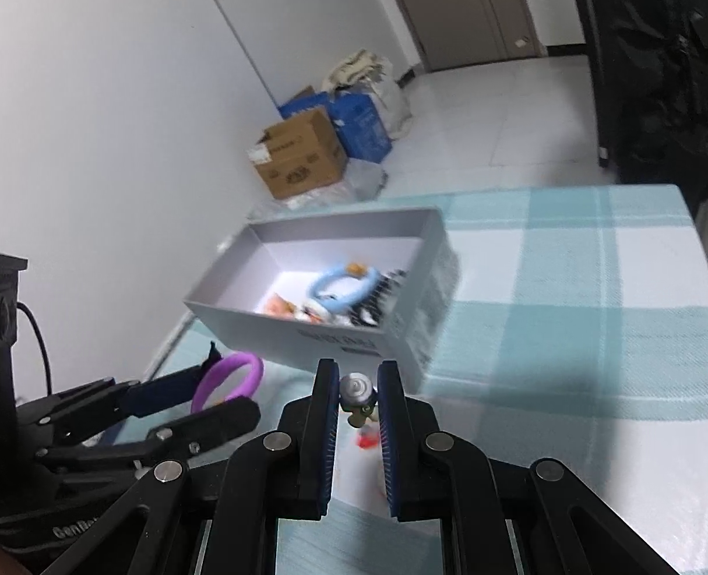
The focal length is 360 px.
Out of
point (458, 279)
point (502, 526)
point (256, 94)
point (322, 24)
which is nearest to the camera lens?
point (502, 526)

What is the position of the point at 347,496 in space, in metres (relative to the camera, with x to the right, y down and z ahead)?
(-0.004, 0.111, 0.168)

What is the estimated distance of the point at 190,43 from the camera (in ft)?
2.96

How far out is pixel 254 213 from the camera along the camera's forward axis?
1.21m

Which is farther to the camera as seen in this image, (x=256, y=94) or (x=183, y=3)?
(x=256, y=94)

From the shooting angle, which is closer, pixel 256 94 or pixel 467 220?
pixel 467 220

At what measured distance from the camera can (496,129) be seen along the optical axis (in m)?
1.24

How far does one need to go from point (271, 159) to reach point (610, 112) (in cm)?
99.1

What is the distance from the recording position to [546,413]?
15.4cm

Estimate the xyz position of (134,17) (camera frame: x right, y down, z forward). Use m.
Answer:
(-0.686, -0.825, 0.714)

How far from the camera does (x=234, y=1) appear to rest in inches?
39.26

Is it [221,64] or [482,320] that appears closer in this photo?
[482,320]

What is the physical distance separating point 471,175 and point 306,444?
3.825ft

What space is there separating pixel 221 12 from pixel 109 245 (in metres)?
0.92

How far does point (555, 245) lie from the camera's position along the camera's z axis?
0.23 m

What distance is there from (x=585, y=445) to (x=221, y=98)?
130.0 cm

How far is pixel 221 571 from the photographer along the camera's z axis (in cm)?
4.0

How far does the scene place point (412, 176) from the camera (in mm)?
1231

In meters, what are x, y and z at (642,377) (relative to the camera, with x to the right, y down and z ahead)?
(0.148, 0.048, 0.137)

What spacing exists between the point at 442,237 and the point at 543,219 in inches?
3.98

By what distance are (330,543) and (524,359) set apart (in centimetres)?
14.4

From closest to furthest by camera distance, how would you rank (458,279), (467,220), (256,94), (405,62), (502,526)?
1. (502,526)
2. (458,279)
3. (467,220)
4. (256,94)
5. (405,62)

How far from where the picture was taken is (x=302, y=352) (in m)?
0.22
